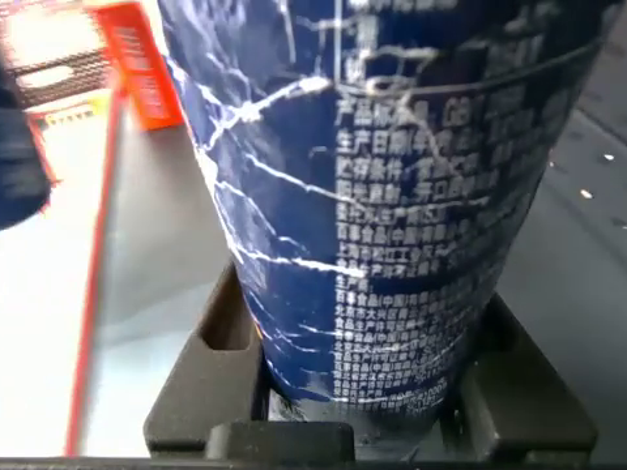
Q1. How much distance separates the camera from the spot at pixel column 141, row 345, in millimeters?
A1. around 240 millimeters

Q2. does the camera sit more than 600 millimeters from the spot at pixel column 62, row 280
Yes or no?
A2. no

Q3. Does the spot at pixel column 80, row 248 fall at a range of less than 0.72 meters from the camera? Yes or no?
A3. yes

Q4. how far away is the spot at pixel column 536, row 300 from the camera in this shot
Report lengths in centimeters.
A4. around 24.6 centimeters

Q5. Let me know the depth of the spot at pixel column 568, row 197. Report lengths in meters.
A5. around 0.271 meters

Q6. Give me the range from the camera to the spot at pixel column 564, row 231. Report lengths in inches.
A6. around 11.0 inches

